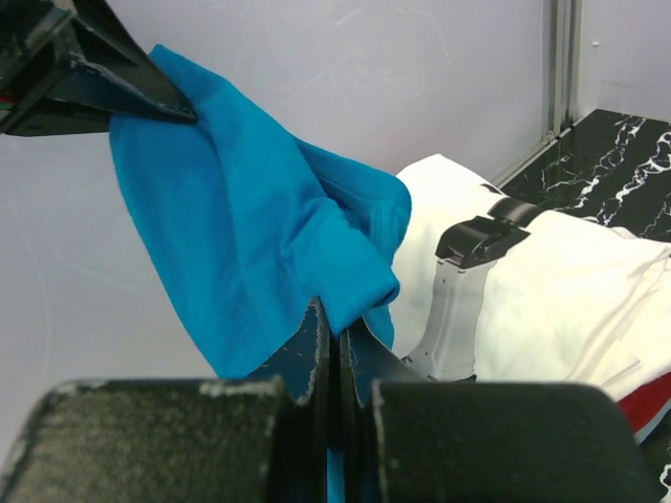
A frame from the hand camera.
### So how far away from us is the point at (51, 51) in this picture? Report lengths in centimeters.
13.5 cm

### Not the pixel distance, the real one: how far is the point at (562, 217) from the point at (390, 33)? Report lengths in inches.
9.3 in

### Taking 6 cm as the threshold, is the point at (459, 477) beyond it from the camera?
No

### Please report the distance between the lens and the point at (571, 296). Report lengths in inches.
9.8 in

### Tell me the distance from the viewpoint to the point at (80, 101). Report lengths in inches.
6.3 in

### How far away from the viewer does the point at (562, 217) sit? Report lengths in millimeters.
293 mm

